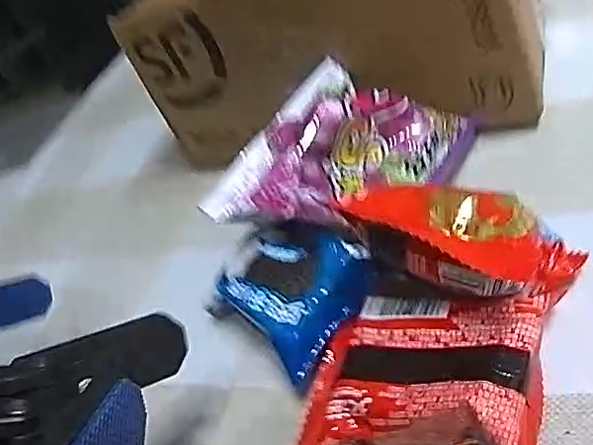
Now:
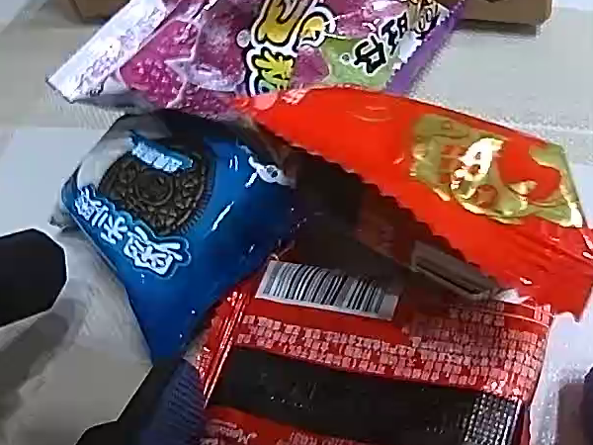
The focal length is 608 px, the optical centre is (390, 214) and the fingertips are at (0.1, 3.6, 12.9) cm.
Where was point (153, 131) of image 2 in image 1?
[275, 237]
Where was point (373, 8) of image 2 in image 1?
[411, 131]
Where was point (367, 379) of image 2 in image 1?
[433, 351]
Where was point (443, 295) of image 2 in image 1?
[470, 296]
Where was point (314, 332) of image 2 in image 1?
[399, 331]
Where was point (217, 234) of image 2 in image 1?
[327, 292]
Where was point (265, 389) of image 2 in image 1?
[370, 366]
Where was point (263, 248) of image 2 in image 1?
[359, 294]
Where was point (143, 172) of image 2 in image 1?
[273, 264]
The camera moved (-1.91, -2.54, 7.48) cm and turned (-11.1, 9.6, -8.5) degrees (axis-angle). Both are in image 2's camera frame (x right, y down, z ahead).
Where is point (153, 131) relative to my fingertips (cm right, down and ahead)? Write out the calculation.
In image 1: (275, 237)
Lens distortion: too large to triangulate
Depth by eye ≈ 15.7 cm
Right of the camera ≈ -6.5 cm
Down from the camera ≈ -2.3 cm
Offset = (right, down, depth) − fingertips = (-6.5, -2.3, 15.7) − (0.1, 3.6, 12.9) = (-6.6, -5.9, 2.8) cm
Would closing now pinch that exact spot? no
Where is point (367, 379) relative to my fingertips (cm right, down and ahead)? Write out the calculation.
In image 1: (433, 351)
Lens distortion: small
With the camera's turn undone = (433, 351) rotated by (11.1, -9.6, 8.5) degrees = (319, 229)
Shift in y = 229 − 379 = -150 px
Pixels from centre = 229 − 214 = 15 px
Depth = (focal length × move down − pixels from centre × move ahead) ÷ shift = (608 × (-2.54) − 15 × 7.48) ÷ (-150) = (-1544.32 − 112.2) ÷ (-150) = -1656.52 ÷ (-150) = 11.0 cm
Right of the camera = (x − centre x) × depth ÷ focal length = (367 − 390) × 11.0 ÷ 608 = -0.4 cm
Down from the camera = (y − centre y) × depth ÷ focal length = (379 − 214) × 11.0 ÷ 608 = 3.0 cm
Offset = (right, down, depth) − fingertips = (-0.4, 3.0, 11.0) − (0.1, 3.6, 12.9) = (-0.5, -0.6, -1.9) cm
Would closing now pinch that exact spot? maybe
